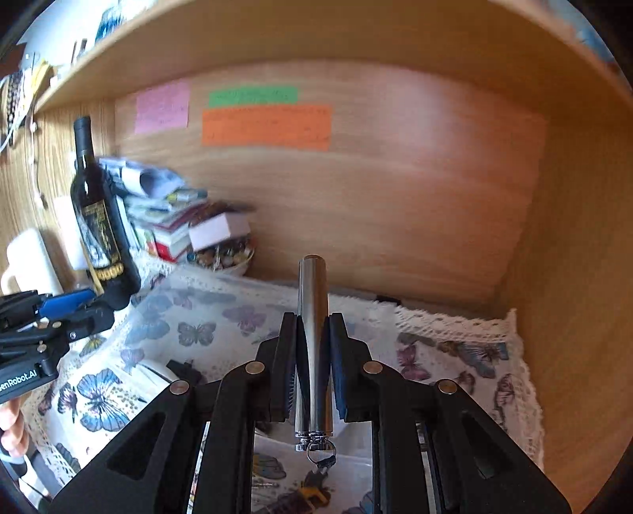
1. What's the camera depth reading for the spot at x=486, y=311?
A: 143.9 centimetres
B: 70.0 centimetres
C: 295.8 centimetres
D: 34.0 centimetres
D
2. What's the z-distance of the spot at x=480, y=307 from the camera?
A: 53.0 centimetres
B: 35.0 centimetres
B
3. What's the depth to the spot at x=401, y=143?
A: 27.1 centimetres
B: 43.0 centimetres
A
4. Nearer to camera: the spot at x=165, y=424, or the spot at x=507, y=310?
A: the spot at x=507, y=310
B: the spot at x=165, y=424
B
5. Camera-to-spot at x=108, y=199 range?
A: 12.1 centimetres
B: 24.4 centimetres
B
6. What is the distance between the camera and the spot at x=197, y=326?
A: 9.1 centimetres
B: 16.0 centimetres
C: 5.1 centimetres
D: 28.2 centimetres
D
